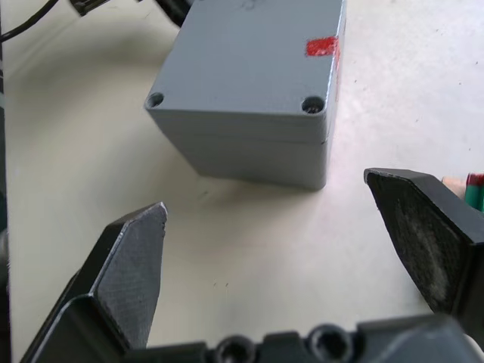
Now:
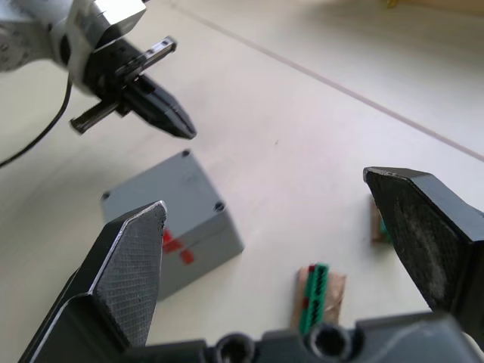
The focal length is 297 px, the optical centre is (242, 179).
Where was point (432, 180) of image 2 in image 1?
on the gripper
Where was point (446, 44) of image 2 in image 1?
out of view
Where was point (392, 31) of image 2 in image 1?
out of view
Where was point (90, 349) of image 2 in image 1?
on the gripper
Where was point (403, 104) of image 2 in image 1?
out of view
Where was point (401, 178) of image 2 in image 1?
on the gripper
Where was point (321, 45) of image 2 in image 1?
out of view
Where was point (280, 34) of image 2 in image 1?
out of view
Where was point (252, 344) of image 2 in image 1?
on the gripper
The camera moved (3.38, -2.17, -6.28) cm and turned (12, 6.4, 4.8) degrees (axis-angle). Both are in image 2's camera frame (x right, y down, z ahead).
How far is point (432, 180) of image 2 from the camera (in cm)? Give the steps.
In image 1: it moves with the camera, so can't triangulate
Depth by eye ≈ 7.6 cm
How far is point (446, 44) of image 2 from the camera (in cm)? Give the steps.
In image 1: out of view, so can't triangulate
Depth by eye ≈ 33.3 cm
